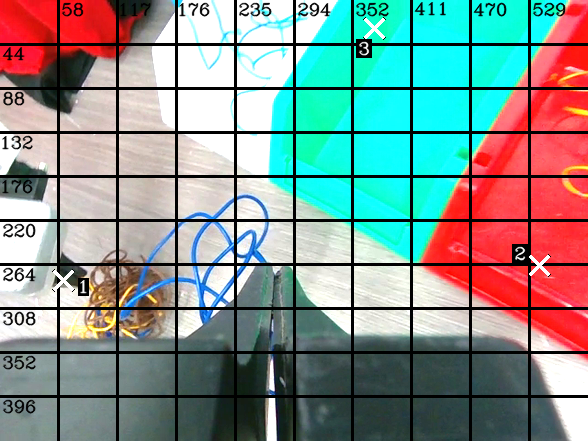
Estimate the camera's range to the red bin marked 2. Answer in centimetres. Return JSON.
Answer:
{"value_cm": 24.7}
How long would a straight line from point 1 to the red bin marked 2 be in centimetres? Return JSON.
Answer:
{"value_cm": 32.5}
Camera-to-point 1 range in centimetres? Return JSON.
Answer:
{"value_cm": 28.8}
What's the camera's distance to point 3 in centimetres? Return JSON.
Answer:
{"value_cm": 28.8}
